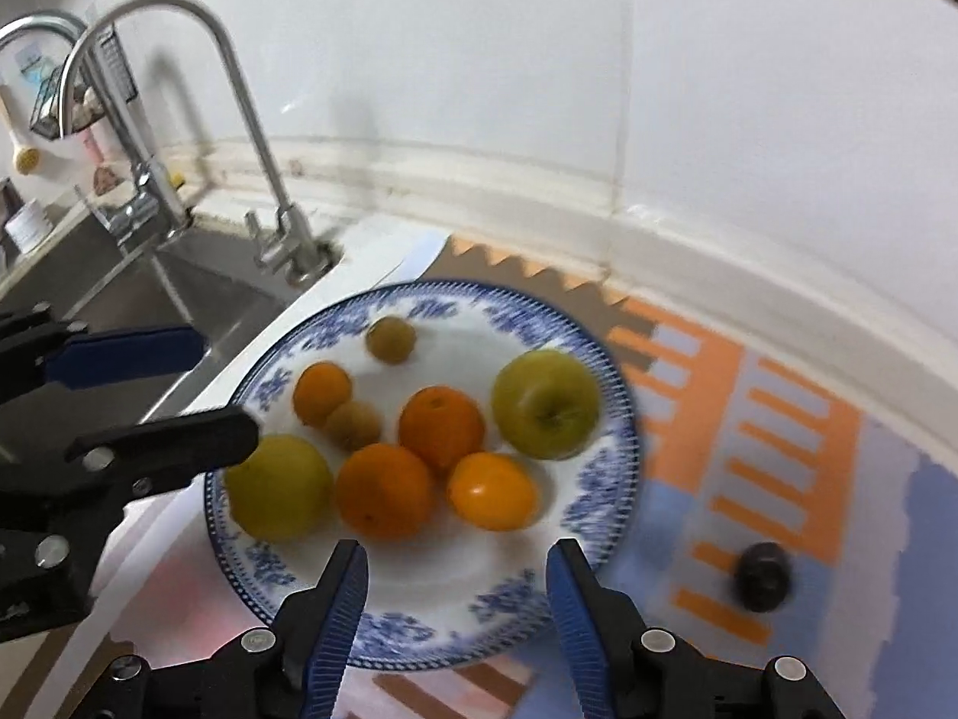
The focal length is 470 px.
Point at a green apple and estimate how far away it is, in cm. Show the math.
Position in the image: (545, 396)
Endpoints: (496, 380), (594, 427)
Apparent span = sqrt((594 - 496)**2 + (427 - 380)**2) = 109 px
True span ~ 4.7 cm
Depth = focal length * true span / apparent span = 470 * 4.7 / 109 = 20.3 cm
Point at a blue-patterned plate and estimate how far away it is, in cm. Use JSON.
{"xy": [456, 593], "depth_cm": 18.3}
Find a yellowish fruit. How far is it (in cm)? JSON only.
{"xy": [278, 490], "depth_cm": 18.1}
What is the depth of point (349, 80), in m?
0.293
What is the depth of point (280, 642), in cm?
7.3
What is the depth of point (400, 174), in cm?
33.3
